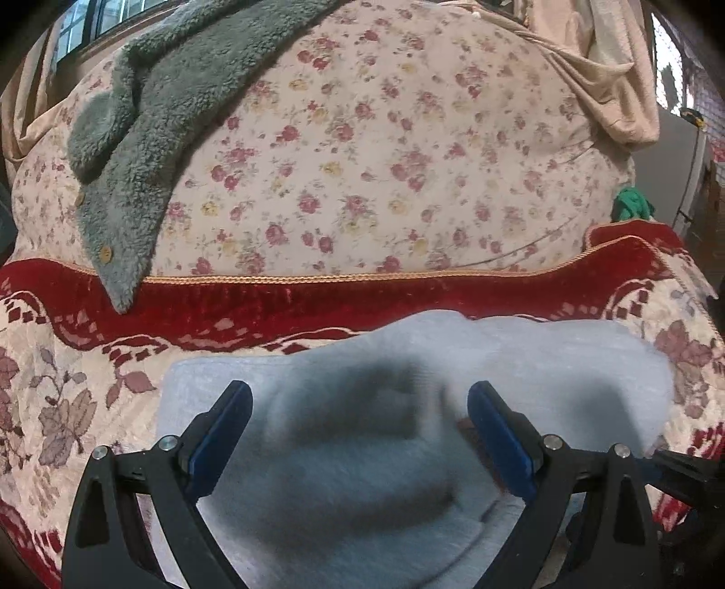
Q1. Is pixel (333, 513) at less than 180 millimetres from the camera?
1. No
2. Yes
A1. 2.

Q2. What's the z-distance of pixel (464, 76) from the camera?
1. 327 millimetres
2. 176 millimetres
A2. 1.

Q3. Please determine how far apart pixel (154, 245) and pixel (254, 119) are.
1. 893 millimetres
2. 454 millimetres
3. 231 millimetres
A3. 3.

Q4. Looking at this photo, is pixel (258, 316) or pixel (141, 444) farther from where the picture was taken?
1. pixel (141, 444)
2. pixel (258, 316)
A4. 2.

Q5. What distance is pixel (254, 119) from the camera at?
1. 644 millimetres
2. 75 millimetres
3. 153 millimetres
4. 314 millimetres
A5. 4.

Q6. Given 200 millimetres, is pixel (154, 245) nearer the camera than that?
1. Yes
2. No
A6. 2.

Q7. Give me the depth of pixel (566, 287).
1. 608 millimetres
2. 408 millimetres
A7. 2.

